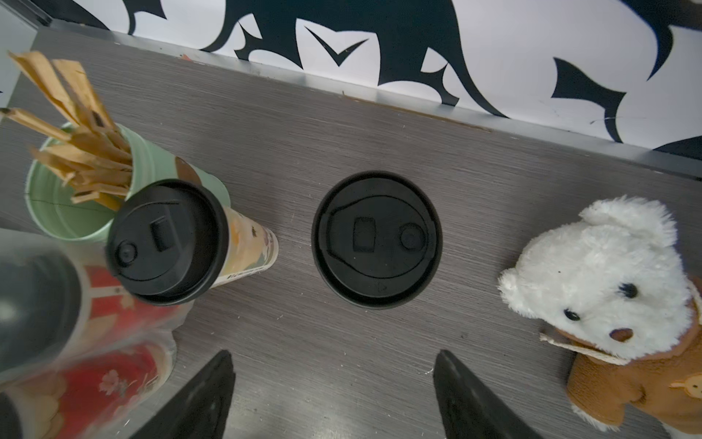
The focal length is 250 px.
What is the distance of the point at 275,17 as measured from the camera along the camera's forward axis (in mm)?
320

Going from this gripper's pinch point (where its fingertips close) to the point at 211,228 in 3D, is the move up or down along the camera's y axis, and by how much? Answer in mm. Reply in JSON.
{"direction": "up", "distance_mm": 46}

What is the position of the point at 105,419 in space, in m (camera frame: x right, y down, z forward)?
(-0.230, 0.183, 0.243)

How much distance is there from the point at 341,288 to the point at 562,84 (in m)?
0.34

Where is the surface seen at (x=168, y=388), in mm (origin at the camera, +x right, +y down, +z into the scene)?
(-233, 215, 338)

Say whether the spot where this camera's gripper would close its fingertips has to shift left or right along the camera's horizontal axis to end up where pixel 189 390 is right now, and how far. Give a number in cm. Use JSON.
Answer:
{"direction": "left", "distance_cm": 4.6}

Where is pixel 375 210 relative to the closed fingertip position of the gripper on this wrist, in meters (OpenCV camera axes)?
(0.022, -0.057, 0.057)

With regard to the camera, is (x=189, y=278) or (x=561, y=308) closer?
(x=189, y=278)

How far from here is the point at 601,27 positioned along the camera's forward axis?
22.4 centimetres

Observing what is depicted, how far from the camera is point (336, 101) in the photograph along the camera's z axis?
38.0 centimetres

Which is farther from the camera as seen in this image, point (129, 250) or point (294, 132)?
point (294, 132)

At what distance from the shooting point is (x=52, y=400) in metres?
0.20

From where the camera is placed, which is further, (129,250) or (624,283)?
(624,283)

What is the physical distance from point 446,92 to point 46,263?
0.45 m

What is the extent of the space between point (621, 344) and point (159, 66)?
2.239 feet

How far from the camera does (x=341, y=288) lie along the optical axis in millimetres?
156

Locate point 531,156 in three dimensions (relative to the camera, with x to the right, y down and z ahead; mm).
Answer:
(267, -83, 338)

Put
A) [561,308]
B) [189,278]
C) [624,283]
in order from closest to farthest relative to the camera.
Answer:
1. [189,278]
2. [624,283]
3. [561,308]

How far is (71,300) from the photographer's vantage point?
0.19 meters

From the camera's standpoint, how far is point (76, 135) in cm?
16.5

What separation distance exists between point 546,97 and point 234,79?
1.459 feet

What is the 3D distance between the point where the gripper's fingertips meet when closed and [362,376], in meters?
0.26

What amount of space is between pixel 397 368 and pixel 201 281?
259 millimetres

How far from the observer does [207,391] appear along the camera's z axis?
0.08 metres

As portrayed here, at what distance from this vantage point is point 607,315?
0.21m

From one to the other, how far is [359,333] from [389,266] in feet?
0.68

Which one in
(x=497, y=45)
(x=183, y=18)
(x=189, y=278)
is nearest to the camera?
(x=189, y=278)
